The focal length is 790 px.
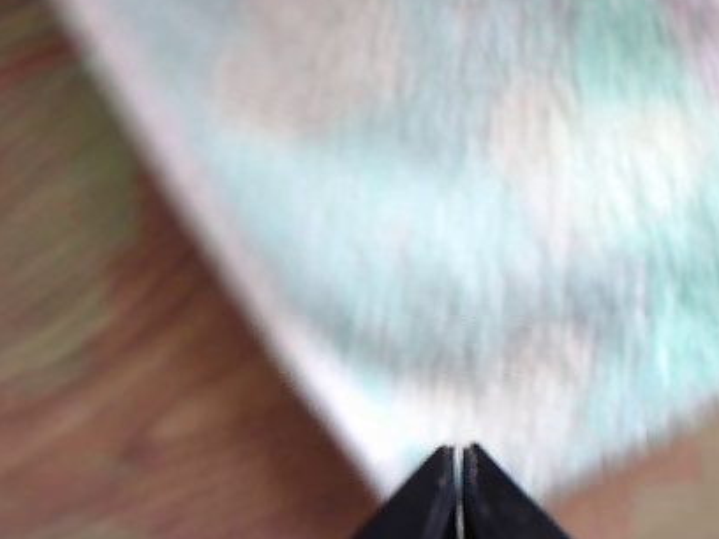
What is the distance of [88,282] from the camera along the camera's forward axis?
0.139 meters

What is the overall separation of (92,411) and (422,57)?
8.2 centimetres

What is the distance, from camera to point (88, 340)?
14.0cm

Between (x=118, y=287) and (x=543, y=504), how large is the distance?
0.276 feet

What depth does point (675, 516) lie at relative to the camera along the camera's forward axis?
0.143 meters

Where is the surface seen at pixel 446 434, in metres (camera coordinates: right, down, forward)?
(0.016, 0.030, 0.141)

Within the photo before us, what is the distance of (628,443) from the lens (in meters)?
0.140

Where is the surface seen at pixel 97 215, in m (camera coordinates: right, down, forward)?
(-0.043, -0.009, 0.137)

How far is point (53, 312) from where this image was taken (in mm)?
140

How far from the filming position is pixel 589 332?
5.41 inches

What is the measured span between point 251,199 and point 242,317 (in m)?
0.020

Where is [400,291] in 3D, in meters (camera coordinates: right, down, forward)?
(0.007, 0.004, 0.137)

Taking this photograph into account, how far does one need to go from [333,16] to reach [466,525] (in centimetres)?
8.2

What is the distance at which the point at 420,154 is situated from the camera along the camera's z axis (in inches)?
5.27

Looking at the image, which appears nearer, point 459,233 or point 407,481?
point 407,481

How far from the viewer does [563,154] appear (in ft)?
0.436

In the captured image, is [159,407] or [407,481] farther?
[159,407]

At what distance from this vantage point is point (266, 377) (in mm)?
140

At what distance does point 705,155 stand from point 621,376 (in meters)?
0.041

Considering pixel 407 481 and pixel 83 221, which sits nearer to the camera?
pixel 407 481
